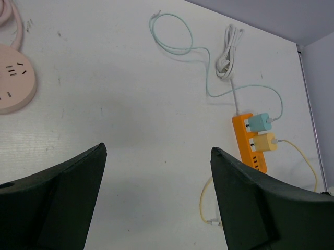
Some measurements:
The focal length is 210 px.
Could a parallel gripper set to 1 in close around the teal adapter at (x=258, y=122)? Answer: no
Along the viewing direction, how far away is the teal adapter at (x=258, y=122)? Use inches. Answer: approximately 19.5 in
